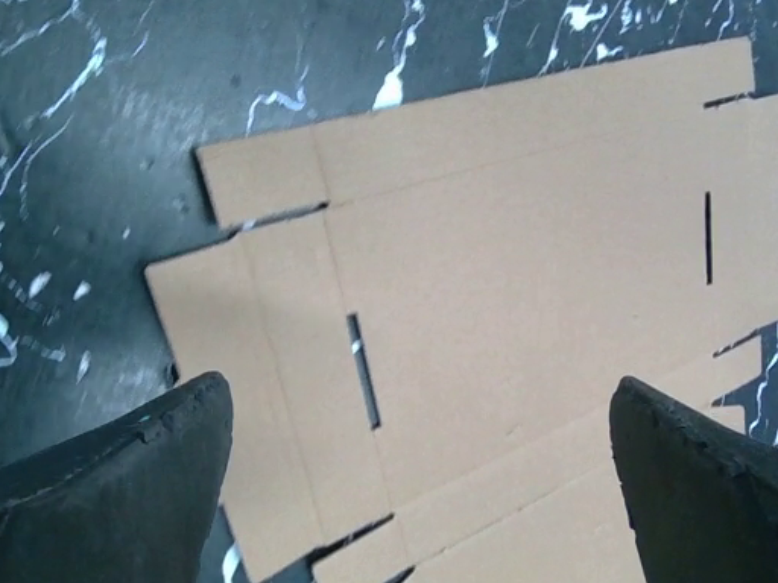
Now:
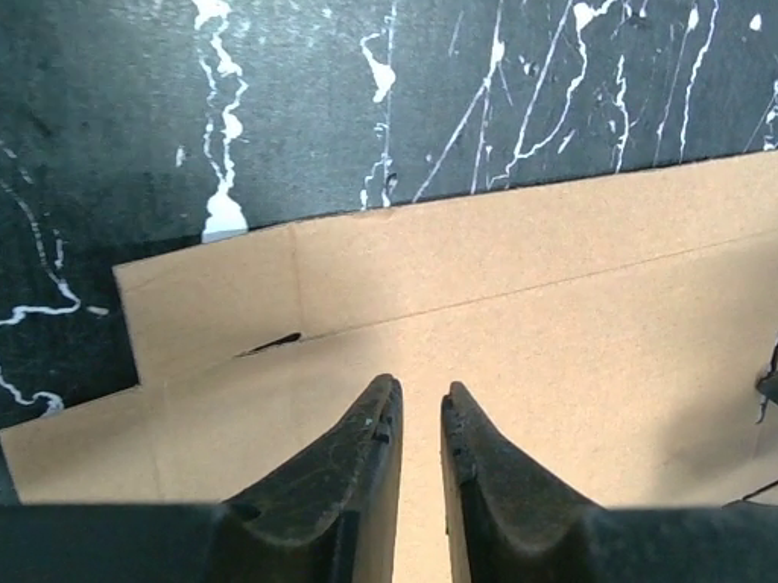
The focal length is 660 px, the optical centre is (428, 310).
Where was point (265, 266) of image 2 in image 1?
[406, 124]
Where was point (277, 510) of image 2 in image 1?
on the gripper
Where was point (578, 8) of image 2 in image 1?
[599, 46]
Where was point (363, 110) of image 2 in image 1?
[477, 57]
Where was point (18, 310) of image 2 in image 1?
[274, 95]
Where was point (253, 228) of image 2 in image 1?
[404, 101]
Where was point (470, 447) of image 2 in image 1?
on the gripper
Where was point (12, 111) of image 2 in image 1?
out of view
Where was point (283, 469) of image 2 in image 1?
on the gripper
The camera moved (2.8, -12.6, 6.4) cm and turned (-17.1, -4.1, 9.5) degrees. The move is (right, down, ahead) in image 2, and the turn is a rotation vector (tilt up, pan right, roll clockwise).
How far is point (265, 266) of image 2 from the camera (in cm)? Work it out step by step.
Same point in image 1: (406, 124)
Lens distortion: small
Corrected for the turn = (406, 124) rotated by (17.1, 4.1, -9.5) degrees = (401, -111)
Shift in y = -111 - 266 = -377 px
Pixels from centre = -111 - 310 = -421 px
Depth = (focal length × move down - pixels from centre × move ahead) / shift = (660 × (-12.6) - (-421) × 6.4) / (-377) = (-8316 - (-2694.4)) / (-377) = -5621.6 / (-377) = 14.9 cm
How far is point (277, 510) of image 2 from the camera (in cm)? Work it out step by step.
Same point in image 1: it moves with the camera, so can't triangulate
Depth ≈ 7.4 cm
